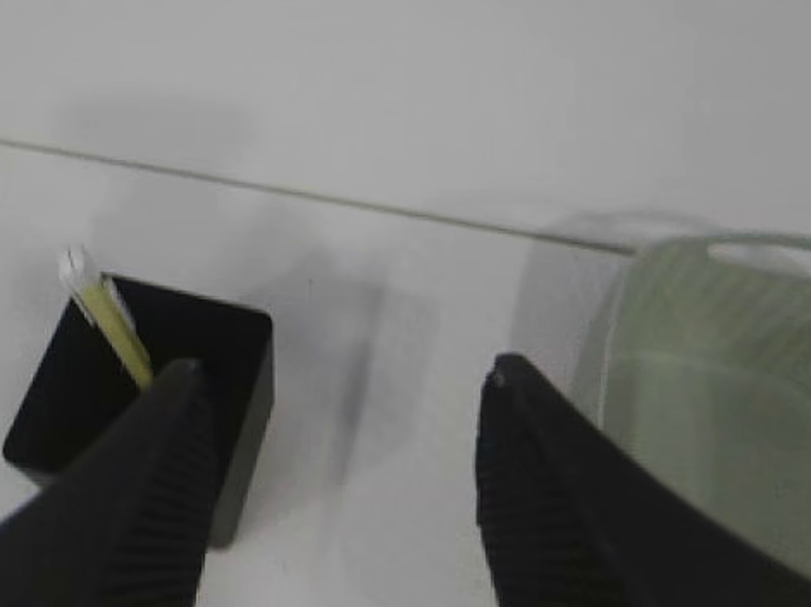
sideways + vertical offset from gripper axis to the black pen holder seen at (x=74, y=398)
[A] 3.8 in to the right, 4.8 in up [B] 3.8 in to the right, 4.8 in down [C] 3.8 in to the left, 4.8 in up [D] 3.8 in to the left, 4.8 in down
[D]
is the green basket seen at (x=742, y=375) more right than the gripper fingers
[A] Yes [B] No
[A]
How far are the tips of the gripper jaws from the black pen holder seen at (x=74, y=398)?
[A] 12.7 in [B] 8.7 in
[B]
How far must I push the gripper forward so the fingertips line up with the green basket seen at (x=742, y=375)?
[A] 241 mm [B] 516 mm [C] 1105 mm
[A]
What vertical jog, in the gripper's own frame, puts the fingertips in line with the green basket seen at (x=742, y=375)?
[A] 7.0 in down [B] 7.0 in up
[A]
